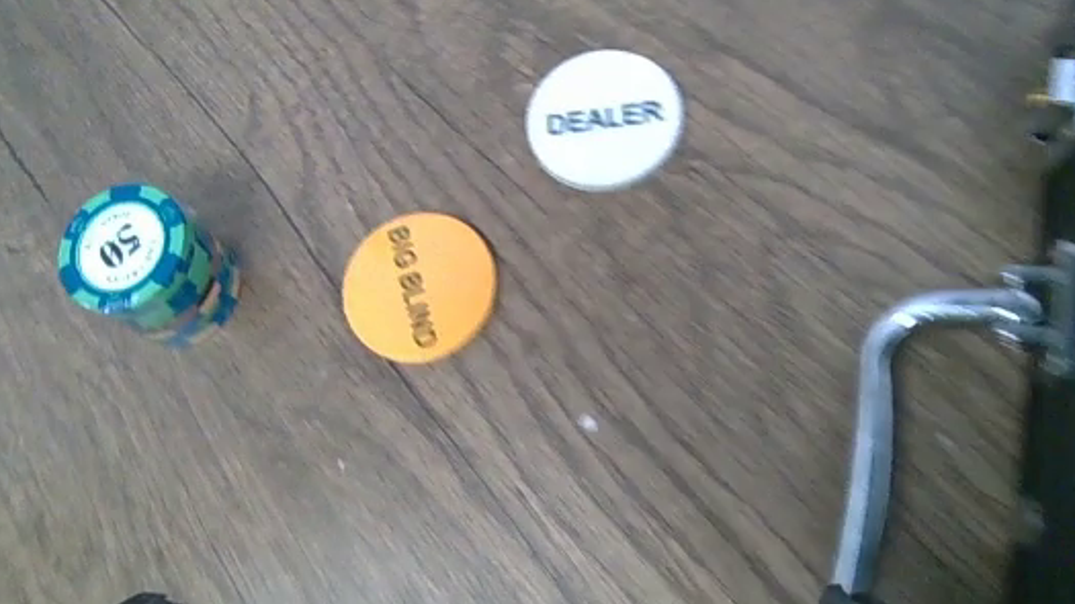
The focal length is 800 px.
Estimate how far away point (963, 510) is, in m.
0.199
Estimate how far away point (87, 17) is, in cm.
30.2
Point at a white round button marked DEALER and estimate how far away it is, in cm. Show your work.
Position in the image: (603, 123)
Edge pixels: (527, 120), (682, 120)
Span in the image = 682 - 527 = 155 px
Real span ~ 4.7 cm
Distance = focal length * real span / span in the image = 800 * 4.7 / 155 = 24.3 cm
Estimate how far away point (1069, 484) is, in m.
0.169
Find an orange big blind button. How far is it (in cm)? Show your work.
Position in the image: (420, 277)
Edge pixels: (342, 288), (494, 288)
Span in the image = 494 - 342 = 152 px
Real span ~ 4.7 cm
Distance = focal length * real span / span in the image = 800 * 4.7 / 152 = 24.7 cm
